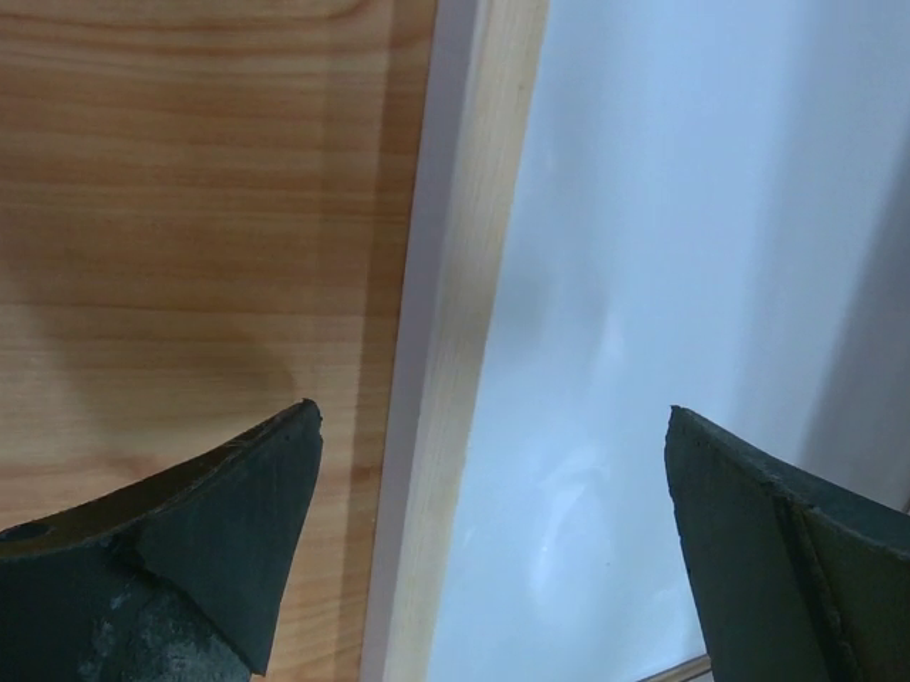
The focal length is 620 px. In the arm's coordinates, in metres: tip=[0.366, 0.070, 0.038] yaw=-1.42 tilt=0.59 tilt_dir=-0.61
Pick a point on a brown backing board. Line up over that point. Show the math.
Brown backing board: pixel (151, 152)
Going straight down, the gripper lands at: (446, 364)
Offset right in the image: about -0.061 m
Offset up in the image: about 0.062 m
Image right, in the arm's axes = (cos(yaw), sin(yaw)) = (cos(-1.42), sin(-1.42)) = (0.150, -0.989)
Image up, in the arm's axes = (-sin(yaw), cos(yaw)) = (0.989, 0.150)
Move = offset right * image right + offset up * image up = -0.061 * (0.150, -0.989) + 0.062 * (0.989, 0.150) = (0.052, 0.070) m
New position = tip + move = (0.366, 0.070) + (0.052, 0.070) = (0.418, 0.140) m
Length of the move = sqrt(0.052^2 + 0.070^2) = 0.087 m
Lined up before the move (within 0.02 m)? 0.087 >= 0.02, so no
